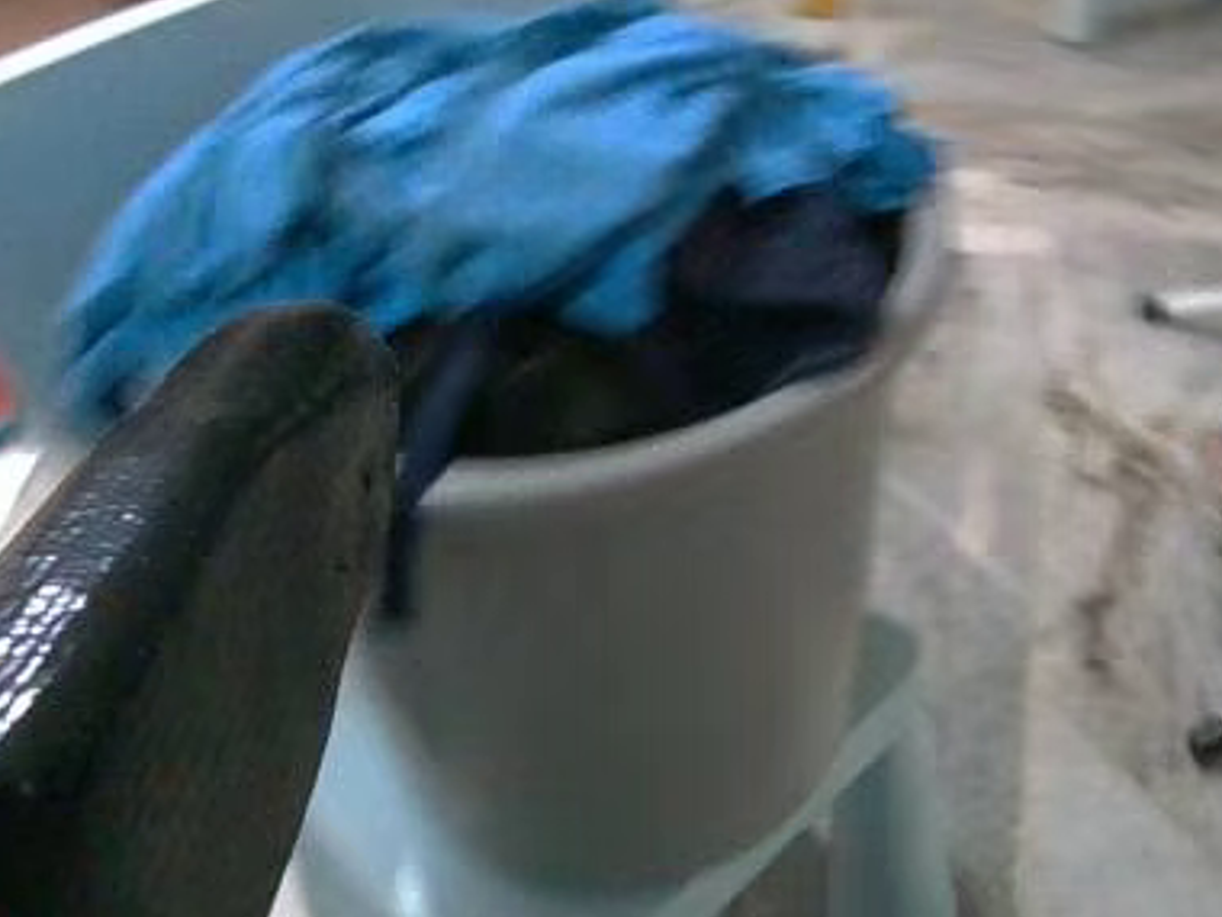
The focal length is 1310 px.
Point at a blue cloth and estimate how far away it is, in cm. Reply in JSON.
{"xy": [455, 168], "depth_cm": 44.0}
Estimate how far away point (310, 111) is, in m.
0.46
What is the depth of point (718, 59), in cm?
47.7
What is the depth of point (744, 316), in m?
0.44
